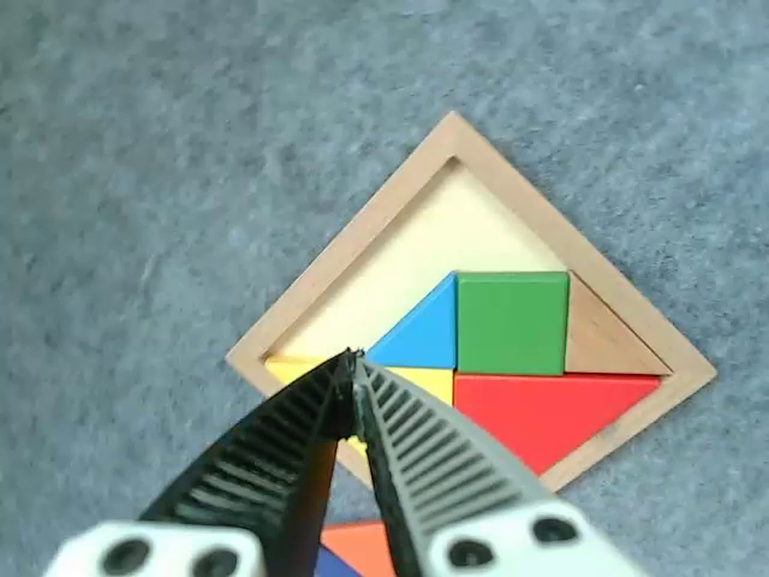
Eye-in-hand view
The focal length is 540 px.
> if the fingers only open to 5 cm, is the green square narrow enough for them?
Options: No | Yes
Yes
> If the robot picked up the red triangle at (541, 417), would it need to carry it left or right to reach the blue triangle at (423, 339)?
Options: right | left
left
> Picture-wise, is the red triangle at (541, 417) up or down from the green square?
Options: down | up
down
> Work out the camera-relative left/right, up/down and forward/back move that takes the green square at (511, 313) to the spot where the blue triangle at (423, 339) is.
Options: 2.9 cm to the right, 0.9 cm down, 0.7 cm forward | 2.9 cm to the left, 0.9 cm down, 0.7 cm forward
2.9 cm to the left, 0.9 cm down, 0.7 cm forward
